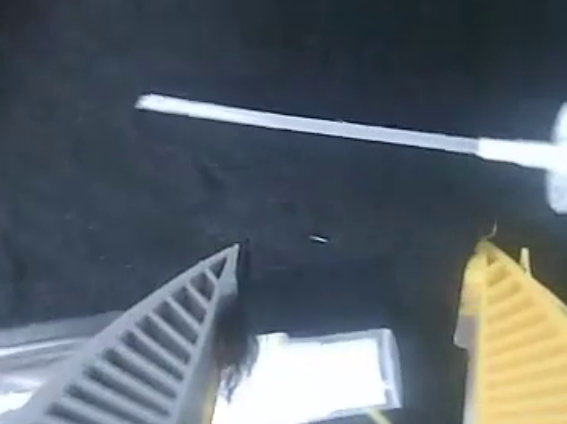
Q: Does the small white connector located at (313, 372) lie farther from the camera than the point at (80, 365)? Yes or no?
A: Yes
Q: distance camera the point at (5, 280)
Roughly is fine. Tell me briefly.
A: Looks like 21cm.
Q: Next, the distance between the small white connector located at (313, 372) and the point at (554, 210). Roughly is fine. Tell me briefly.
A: Estimated: 7cm.
